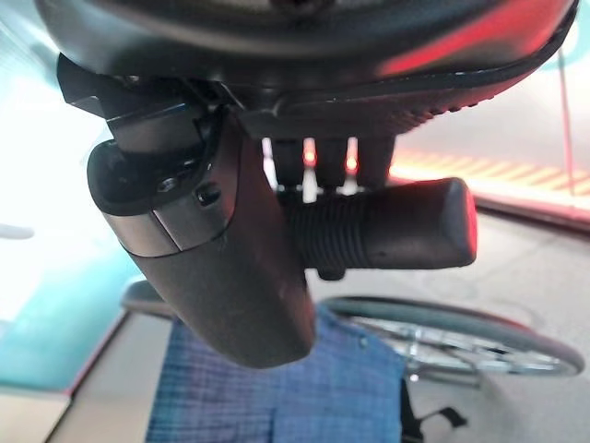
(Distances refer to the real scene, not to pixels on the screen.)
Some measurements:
the spot at (144, 69) ↔ the spot at (226, 70) distance	14 mm
the spot at (226, 70) depth	48 mm
distance from the spot at (368, 179) to the spot at (210, 257)	76 mm
the spot at (280, 379) behind the spot at (210, 257) (depth)	169 mm
excess range of the spot at (553, 327) relative to the spot at (144, 69)	566 mm
measured depth of the spot at (368, 179)	115 mm
distance from camera to the spot at (182, 59)	46 mm
real distance the spot at (280, 379) to the spot at (553, 327)	706 mm
